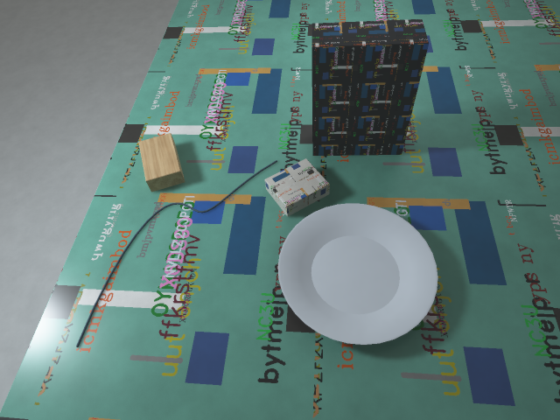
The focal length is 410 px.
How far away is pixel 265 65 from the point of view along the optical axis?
0.86 metres

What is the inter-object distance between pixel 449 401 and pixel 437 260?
0.600ft

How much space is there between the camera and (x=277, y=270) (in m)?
0.58

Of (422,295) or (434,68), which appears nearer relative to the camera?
(422,295)

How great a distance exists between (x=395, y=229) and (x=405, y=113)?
17.8 cm

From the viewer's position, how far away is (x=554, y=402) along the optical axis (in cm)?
45.8

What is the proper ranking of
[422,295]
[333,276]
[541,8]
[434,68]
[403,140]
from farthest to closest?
[541,8]
[434,68]
[403,140]
[333,276]
[422,295]

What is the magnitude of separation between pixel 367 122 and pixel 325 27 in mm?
154

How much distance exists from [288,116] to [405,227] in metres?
0.32

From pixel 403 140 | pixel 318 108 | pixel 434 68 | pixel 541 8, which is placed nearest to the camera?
pixel 318 108

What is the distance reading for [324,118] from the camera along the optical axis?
63.3cm

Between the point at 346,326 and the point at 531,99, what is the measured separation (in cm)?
56.3

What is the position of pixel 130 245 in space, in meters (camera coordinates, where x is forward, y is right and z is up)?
(0.621, -0.227, -0.054)

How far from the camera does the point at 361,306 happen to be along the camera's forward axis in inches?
21.06

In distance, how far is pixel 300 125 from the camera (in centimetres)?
74.9

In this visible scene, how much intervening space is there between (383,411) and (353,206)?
274mm

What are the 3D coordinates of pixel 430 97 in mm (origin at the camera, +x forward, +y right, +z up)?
(769, 282, 211)

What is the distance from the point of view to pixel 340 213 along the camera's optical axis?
60.7 cm

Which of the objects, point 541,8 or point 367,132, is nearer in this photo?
point 367,132

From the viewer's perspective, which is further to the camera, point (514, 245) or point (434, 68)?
point (434, 68)

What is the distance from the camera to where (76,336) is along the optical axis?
543mm

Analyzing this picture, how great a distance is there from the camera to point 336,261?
576 mm

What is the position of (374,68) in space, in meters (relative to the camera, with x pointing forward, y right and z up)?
(0.557, 0.129, 0.192)
